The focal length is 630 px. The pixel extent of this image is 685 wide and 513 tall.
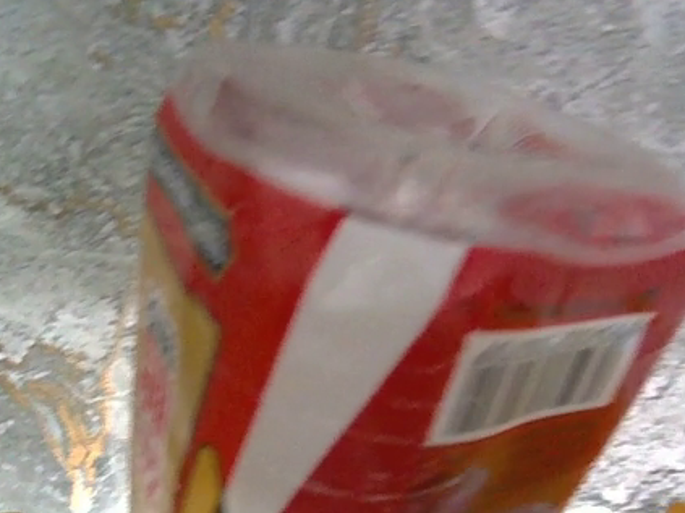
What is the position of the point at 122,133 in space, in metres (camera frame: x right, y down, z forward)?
(-0.042, -0.023, 0.122)

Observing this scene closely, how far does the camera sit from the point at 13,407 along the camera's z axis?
0.135 meters

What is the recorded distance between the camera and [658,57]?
11.0 centimetres

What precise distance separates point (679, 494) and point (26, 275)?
5.49 inches

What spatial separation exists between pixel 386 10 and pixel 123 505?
116 mm

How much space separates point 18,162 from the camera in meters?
0.125

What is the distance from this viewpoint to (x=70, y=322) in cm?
13.0

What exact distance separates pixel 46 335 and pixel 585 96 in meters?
0.115

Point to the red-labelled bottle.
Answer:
(404,381)

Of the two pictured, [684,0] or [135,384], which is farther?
[135,384]

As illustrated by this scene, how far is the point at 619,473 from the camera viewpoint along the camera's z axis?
123mm

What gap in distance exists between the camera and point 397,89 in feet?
0.371

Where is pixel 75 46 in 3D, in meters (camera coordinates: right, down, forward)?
(-0.050, -0.039, 0.120)

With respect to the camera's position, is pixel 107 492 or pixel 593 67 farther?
pixel 107 492

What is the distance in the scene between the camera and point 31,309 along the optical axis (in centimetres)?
13.0

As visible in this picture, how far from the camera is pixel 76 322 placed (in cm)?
13.0
